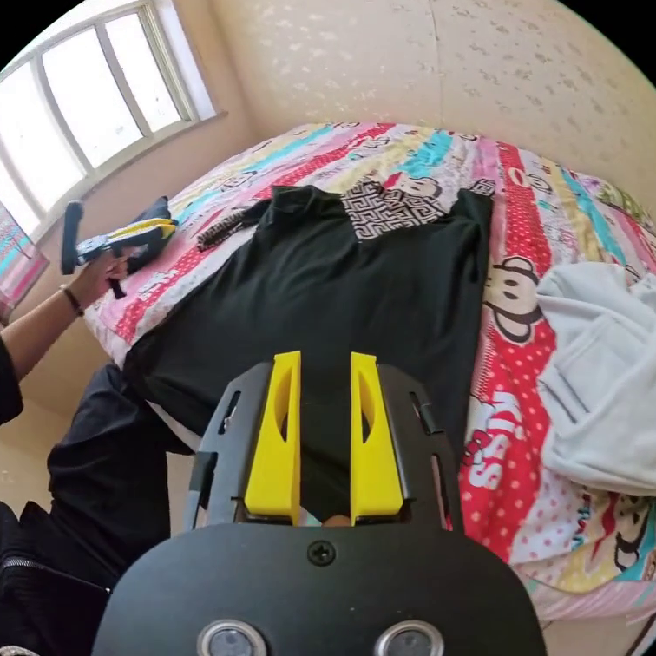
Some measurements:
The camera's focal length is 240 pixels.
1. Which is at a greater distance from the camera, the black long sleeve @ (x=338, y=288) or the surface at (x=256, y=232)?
surface at (x=256, y=232)
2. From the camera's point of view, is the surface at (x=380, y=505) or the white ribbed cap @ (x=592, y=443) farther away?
Not in the image.
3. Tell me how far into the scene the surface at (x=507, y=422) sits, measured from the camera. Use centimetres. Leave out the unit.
19.8
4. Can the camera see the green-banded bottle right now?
No.
